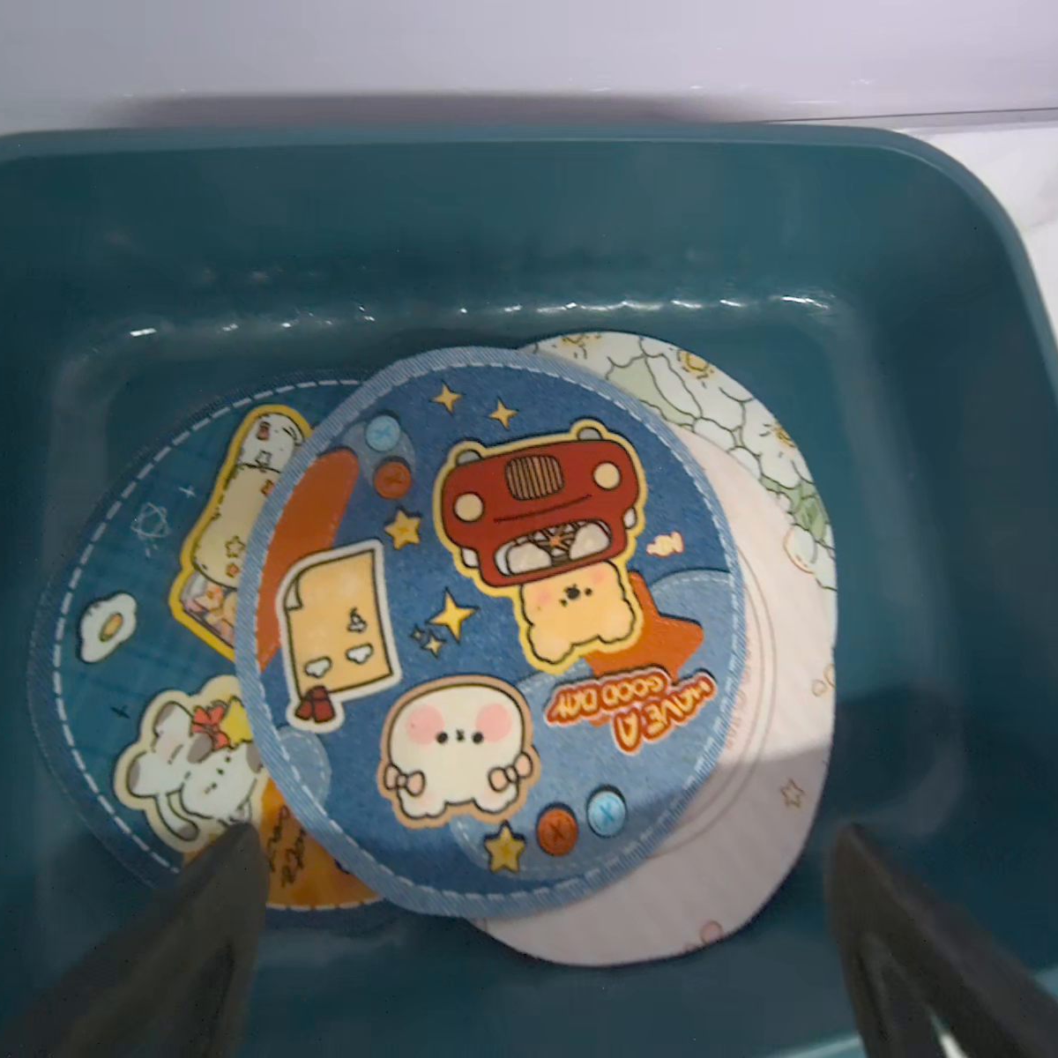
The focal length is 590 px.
one word, left or right: which side of the dark teal storage box @ x=78, y=280 is the blue-and-orange cat coaster @ x=489, y=670 on in the picture?

right

Would you say the blue-and-orange cat coaster @ x=489, y=670 is narrower than 10 cm?

No

On the screen, to get to the blue-and-orange cat coaster @ x=489, y=670, which vertical direction does the dark teal storage box @ x=78, y=280 need to take?

down

